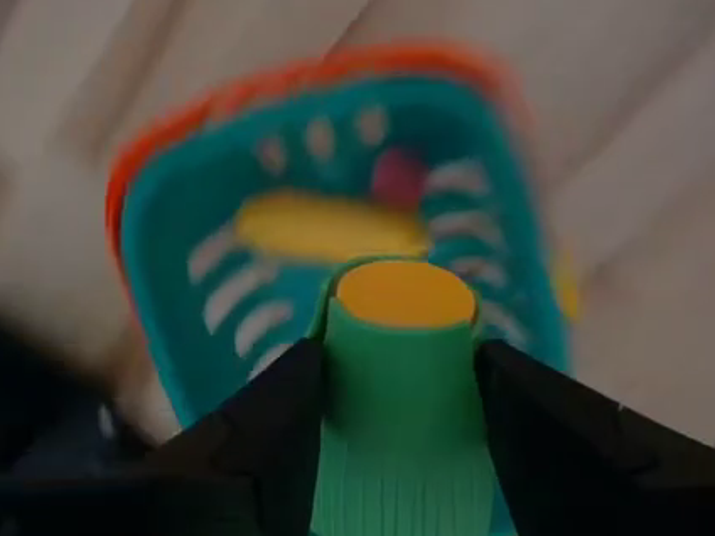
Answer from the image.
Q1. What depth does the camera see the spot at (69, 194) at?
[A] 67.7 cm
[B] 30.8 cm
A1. B

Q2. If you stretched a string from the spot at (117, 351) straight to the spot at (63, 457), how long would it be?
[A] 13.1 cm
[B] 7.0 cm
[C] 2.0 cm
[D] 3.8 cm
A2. B

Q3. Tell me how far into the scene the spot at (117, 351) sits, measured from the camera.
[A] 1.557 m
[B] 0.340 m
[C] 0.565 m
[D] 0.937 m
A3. B

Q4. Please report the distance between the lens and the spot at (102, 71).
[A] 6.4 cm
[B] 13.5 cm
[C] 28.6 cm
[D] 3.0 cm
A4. C

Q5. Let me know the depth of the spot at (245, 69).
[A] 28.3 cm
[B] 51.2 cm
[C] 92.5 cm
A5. A

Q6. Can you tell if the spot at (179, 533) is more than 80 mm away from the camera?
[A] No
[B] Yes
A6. A

